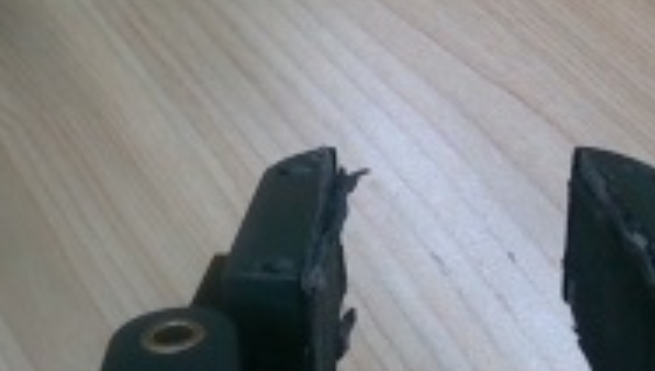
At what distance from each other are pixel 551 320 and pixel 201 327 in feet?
0.382

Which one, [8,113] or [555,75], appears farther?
[8,113]

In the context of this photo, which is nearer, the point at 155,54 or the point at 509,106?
the point at 509,106

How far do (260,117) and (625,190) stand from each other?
134 millimetres

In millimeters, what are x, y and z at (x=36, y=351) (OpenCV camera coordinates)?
(-69, 40, 190)

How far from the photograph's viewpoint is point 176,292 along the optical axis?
190mm

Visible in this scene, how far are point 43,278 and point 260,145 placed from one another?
6.4 centimetres

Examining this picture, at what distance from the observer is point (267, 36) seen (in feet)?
0.724

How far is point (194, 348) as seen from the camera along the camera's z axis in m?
0.070

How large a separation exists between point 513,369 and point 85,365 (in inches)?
3.93

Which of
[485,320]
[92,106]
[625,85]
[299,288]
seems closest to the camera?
[299,288]

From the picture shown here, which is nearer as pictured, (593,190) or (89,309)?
(593,190)

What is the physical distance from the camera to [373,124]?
0.660 feet

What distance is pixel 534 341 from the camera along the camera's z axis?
0.168 meters

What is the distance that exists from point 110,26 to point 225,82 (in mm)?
44

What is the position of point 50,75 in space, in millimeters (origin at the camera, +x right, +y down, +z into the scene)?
(-80, -32, 228)

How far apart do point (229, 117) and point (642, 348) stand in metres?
0.150

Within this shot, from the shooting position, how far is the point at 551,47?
202 millimetres

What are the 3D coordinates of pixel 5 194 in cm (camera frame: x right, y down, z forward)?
(-8.6, 0.2, 21.2)

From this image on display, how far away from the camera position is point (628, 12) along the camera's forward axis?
0.203 meters

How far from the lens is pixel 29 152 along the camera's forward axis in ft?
0.711

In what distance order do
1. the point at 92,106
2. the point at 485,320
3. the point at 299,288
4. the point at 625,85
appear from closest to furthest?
the point at 299,288, the point at 485,320, the point at 625,85, the point at 92,106

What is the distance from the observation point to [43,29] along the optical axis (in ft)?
0.776
